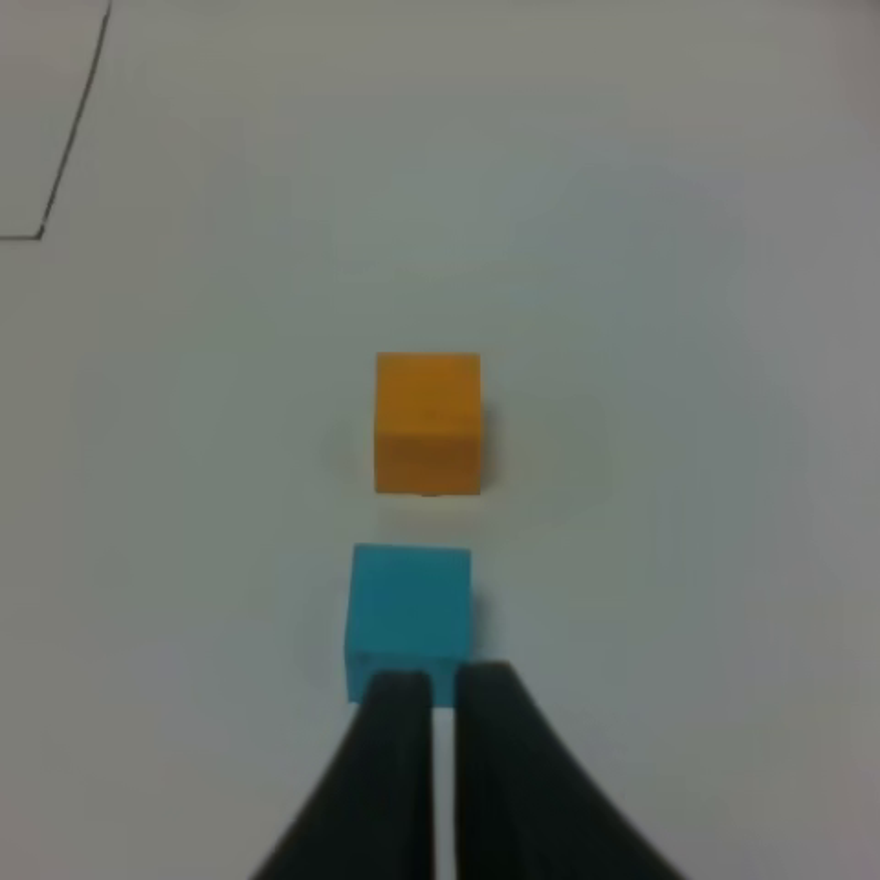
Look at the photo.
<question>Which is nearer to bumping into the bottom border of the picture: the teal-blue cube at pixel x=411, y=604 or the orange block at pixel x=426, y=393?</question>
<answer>the teal-blue cube</answer>
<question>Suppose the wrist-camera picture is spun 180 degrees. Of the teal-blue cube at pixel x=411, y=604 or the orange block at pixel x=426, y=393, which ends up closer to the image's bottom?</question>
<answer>the orange block</answer>
